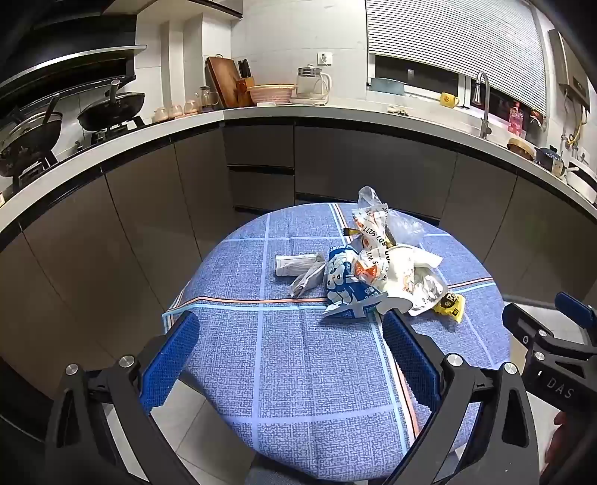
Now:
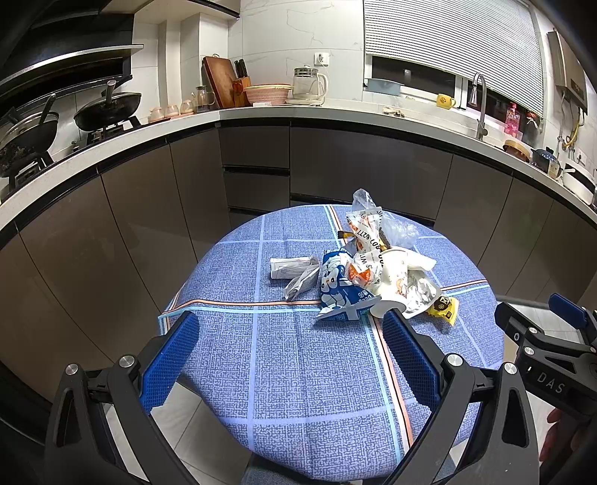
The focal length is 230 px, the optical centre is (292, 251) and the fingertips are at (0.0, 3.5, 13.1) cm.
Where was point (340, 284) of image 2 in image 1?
[346, 281]
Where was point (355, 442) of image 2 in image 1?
[362, 441]
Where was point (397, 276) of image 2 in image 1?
[403, 273]
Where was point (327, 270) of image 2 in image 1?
[333, 267]
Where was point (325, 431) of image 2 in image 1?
[331, 429]
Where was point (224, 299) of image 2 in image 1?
[229, 296]
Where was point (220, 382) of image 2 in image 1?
[224, 381]
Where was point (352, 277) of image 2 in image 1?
[358, 274]
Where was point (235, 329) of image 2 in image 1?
[240, 327]
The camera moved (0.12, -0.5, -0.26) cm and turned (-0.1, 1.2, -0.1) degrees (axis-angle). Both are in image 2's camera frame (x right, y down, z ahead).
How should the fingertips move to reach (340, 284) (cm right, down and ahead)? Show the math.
Same point in image 1: (346, 281)
Lens distortion: small
With the camera's turn undone = (346, 281) rotated by (0.1, -1.2, 0.1) degrees = (341, 281)
Disparity in y = 281 - 284 = -3 px, too small to triangulate
Estimated depth ≈ 28.8 cm
Right of the camera ≈ 6.1 cm
Down from the camera ≈ 4.3 cm
From the fingertips = (right, down, depth) - fingertips = (6.1, 4.3, 28.8) - (0.0, 3.5, 13.1) = (6.1, 0.8, 15.7) cm
Between the fingers? no
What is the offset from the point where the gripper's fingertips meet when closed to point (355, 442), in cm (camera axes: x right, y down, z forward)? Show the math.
Same point in image 1: (362, 441)
Lens distortion: too large to triangulate
Estimated depth ≈ 16.4 cm
Right of the camera ≈ 6.3 cm
Down from the camera ≈ 19.2 cm
From the fingertips = (right, down, depth) - fingertips = (6.3, 19.2, 16.4) - (0.0, 3.5, 13.1) = (6.3, 15.7, 3.3) cm
Between the fingers? no
